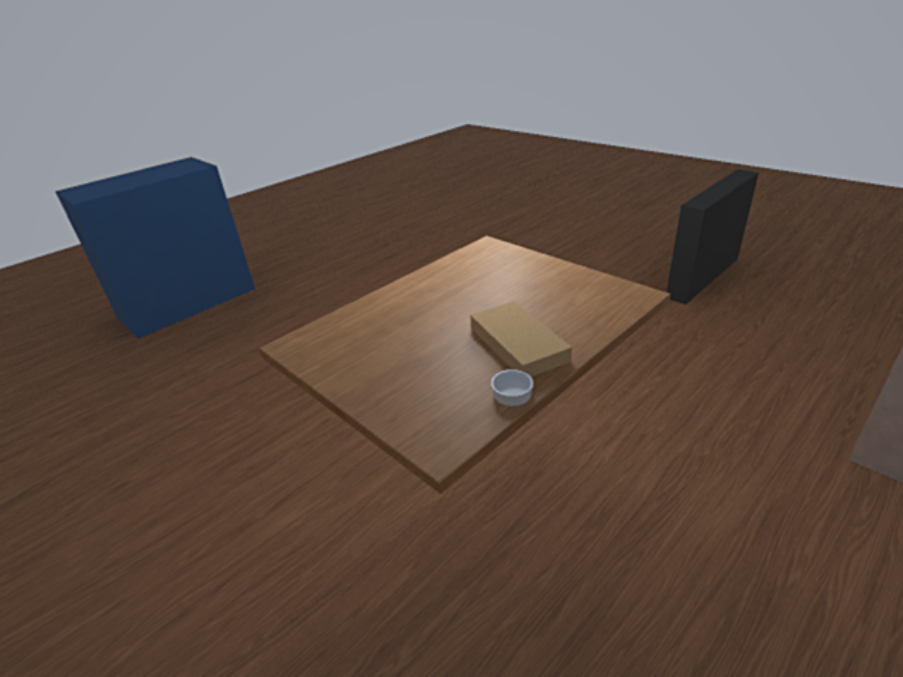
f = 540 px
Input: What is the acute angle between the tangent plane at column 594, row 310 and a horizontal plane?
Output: 0 degrees
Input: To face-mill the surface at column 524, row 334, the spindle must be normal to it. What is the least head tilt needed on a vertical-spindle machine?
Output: 0 degrees
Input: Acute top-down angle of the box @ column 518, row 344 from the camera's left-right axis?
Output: 64 degrees
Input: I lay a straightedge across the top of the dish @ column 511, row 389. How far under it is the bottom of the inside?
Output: 0.021 m
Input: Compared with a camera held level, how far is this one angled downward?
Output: 34 degrees
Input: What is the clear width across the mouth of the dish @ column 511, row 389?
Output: 0.075 m
